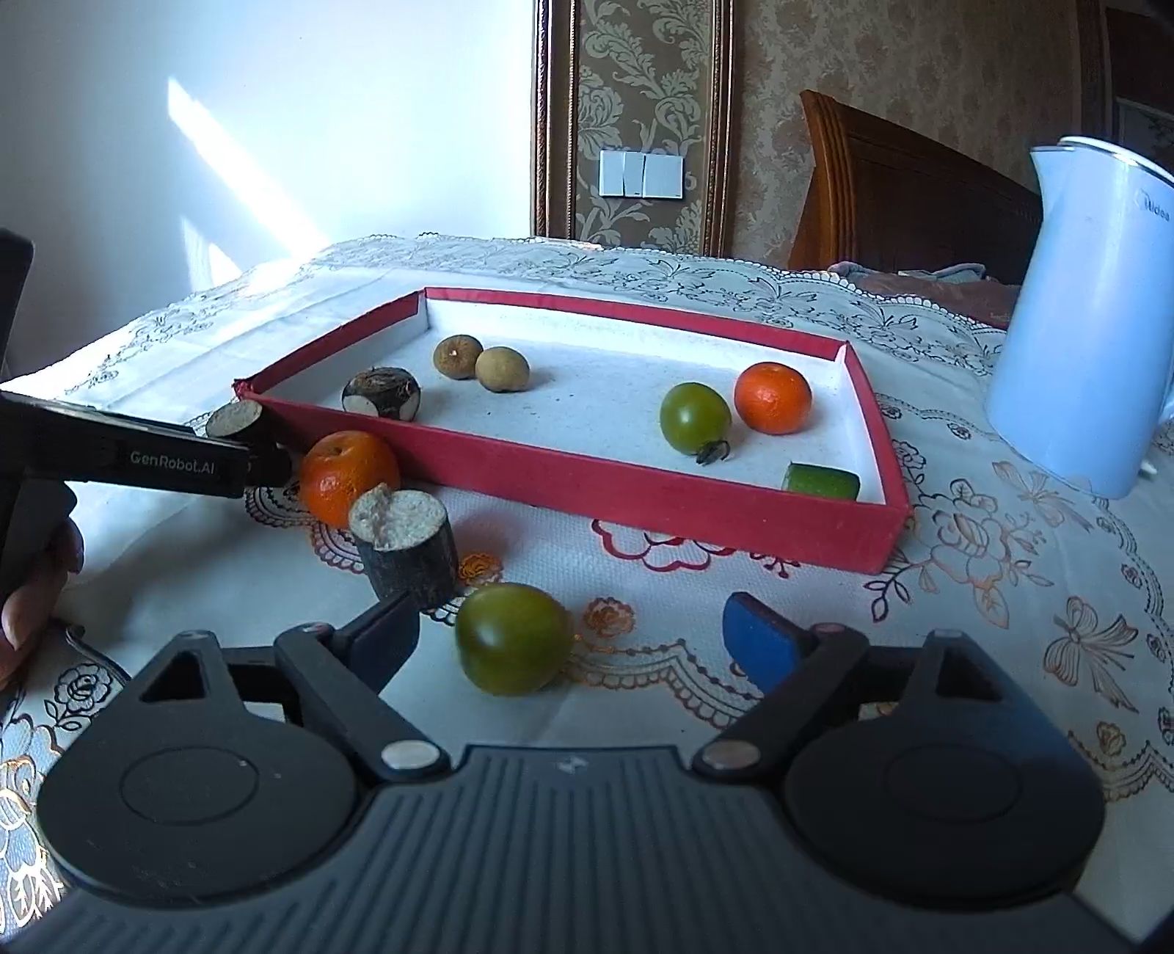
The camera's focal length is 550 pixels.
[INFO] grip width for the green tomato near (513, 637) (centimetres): 3.3
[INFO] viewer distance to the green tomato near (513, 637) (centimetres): 14.4
